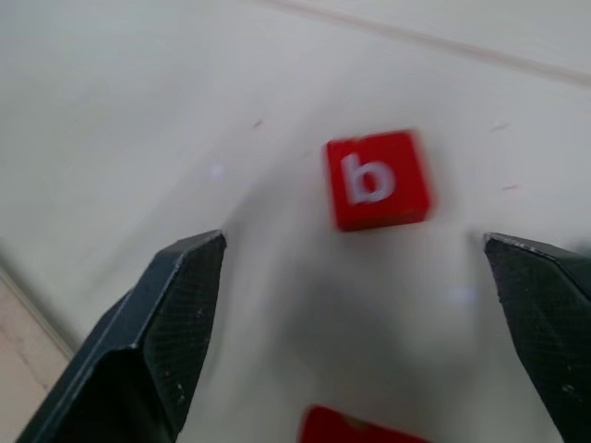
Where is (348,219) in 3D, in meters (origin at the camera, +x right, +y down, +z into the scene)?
(0.017, -0.001, 0.107)

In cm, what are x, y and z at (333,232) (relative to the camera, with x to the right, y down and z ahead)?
(1.3, 0.3, 11.4)

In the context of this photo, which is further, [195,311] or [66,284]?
[66,284]

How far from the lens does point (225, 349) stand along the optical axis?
0.10 meters

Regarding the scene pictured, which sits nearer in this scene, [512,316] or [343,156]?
[512,316]

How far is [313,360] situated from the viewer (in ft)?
0.32

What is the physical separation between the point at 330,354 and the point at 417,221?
0.05 metres

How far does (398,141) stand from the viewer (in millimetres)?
114

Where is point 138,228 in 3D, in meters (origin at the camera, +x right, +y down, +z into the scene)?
(-0.051, 0.002, 0.123)

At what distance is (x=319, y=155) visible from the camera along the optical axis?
0.13 meters

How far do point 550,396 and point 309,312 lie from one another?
0.187 feet

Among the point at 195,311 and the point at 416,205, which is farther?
the point at 416,205

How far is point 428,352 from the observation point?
0.10 meters

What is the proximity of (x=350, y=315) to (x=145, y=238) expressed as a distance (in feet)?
0.23

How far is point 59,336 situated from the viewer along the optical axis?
0.11 meters

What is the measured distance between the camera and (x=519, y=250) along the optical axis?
83 mm

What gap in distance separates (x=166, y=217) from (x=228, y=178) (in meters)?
0.03

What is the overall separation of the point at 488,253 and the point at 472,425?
4.1cm

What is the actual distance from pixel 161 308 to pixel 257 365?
0.144 ft

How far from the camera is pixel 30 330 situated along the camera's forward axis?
108mm

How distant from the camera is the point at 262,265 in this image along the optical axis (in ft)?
0.36
